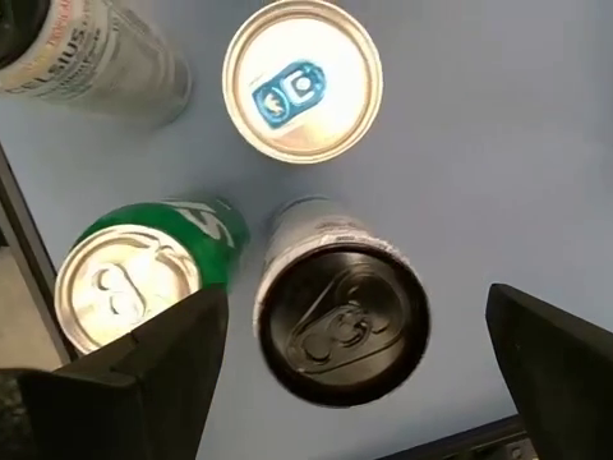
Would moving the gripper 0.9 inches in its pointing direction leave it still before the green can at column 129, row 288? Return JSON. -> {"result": true}
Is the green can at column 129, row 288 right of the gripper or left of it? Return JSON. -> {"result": "left"}
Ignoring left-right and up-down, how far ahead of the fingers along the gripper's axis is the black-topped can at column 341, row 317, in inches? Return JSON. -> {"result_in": 0.5}
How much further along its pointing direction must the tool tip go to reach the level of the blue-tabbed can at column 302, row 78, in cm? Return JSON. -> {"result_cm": 4.8}
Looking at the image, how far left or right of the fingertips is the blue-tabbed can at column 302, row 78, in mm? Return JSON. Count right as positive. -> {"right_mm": -17}
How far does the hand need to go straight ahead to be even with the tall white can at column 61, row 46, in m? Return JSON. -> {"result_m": 0.030}
